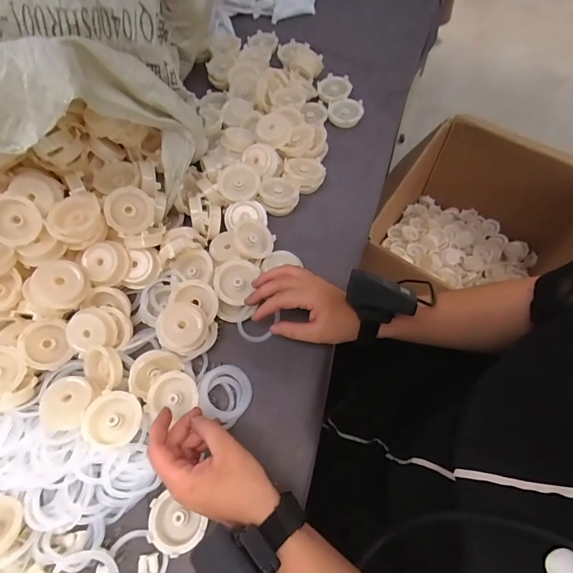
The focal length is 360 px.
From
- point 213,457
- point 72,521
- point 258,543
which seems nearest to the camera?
point 258,543

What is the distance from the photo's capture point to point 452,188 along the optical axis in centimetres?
111.5

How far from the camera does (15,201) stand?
0.385m

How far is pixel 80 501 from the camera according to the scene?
34.4 cm

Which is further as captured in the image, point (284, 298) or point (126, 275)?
point (126, 275)

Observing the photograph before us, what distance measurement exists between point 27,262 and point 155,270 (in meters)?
0.137

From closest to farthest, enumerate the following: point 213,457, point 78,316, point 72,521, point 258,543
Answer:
point 258,543, point 213,457, point 72,521, point 78,316

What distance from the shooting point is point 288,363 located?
0.402m

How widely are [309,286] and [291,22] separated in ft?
2.061

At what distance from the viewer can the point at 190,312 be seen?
39.5cm

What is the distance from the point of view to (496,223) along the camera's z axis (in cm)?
115.4

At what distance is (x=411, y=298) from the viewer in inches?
14.08

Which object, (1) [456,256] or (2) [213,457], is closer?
(2) [213,457]

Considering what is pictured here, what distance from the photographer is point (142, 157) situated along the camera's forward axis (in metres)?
0.467

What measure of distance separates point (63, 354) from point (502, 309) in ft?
1.580

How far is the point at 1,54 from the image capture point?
1.006 ft

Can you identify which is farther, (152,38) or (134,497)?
(152,38)

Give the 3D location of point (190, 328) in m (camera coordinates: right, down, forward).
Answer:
(-0.105, 0.046, 0.393)

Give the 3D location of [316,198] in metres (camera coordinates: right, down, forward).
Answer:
(0.043, -0.124, 0.506)

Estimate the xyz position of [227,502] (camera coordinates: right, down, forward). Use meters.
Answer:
(-0.046, 0.169, 0.281)

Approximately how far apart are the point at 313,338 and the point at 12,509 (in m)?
0.329

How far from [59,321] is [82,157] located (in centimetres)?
19.9

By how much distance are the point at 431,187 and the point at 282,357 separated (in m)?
0.951
